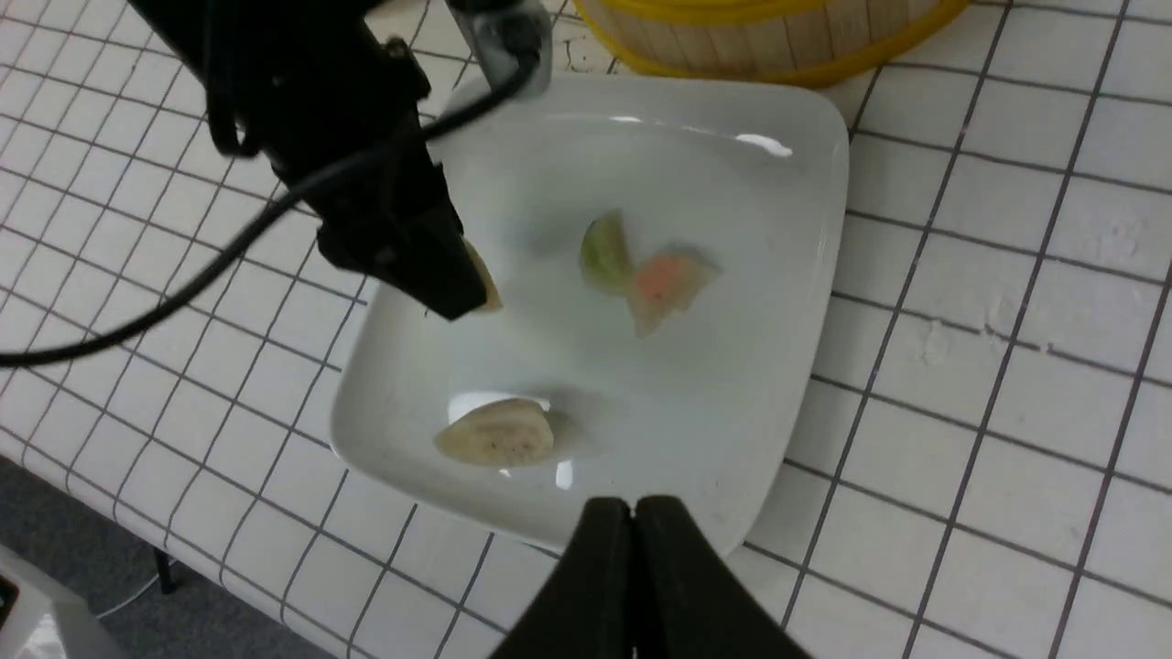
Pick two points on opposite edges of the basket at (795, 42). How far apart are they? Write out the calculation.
Physical size ≈ 15.9 cm
Edges: (602, 43), (916, 43)
Apparent size = 916 - 602 = 314 px
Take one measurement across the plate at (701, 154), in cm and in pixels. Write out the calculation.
Physical size ≈ 24.0 cm
Edges: (521, 539), (675, 80)
Apparent size = sqrt((675 - 521)^2 + (539 - 80)^2) = 484 px
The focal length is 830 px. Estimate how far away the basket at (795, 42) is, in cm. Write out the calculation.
Distance = focal length * physical size / apparent size = 830 * 15.9 / 314 = 42.0 cm
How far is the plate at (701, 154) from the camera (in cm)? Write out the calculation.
Distance = focal length * physical size / apparent size = 830 * 24.0 / 484 = 41.2 cm
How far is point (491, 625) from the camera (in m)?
0.390
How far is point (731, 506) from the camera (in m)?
0.352
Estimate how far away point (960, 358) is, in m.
0.354
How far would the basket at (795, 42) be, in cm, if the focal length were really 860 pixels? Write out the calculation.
Distance = focal length * physical size / apparent size = 860 * 15.9 / 314 = 43.5 cm
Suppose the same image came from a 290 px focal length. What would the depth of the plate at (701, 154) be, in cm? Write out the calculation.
Distance = focal length * physical size / apparent size = 290 * 24.0 / 484 = 14.4 cm
